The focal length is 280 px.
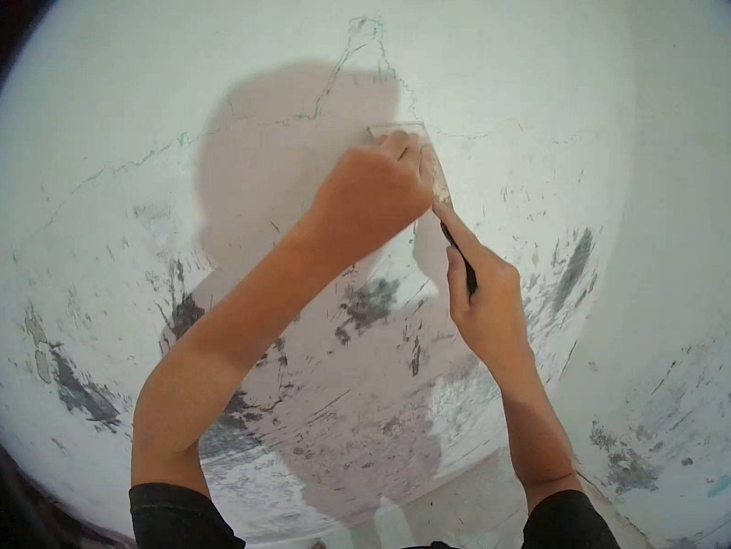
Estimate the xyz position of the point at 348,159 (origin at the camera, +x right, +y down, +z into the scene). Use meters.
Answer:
(-0.013, -0.081, 0.189)

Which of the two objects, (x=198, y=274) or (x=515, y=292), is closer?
(x=515, y=292)

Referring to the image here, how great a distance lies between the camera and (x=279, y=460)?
1.558ft

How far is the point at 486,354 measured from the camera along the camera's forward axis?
234mm

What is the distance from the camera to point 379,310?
39.0cm

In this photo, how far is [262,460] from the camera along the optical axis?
1.503ft

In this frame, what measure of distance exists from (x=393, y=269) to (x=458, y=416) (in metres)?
0.541

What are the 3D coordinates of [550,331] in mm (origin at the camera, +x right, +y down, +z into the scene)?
(534, 170, 677)

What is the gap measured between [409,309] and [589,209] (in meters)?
0.521

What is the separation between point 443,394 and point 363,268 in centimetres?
39.9

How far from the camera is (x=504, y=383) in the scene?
0.234m

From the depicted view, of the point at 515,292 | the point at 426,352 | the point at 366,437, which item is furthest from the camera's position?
the point at 366,437

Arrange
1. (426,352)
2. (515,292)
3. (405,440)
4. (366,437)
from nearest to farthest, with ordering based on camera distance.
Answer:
(515,292) < (426,352) < (366,437) < (405,440)

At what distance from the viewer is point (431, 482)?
0.936 meters

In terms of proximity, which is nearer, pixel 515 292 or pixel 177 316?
pixel 515 292

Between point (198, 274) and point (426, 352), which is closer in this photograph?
point (198, 274)

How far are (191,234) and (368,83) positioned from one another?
0.775 feet

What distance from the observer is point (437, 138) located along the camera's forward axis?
295 mm

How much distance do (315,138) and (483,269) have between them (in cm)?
20.3

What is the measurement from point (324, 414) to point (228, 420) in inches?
6.70

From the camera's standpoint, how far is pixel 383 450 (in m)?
0.604

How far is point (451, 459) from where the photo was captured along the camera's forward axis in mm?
867

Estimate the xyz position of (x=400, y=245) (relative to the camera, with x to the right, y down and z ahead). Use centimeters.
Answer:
(4.5, -3.6, 35.5)
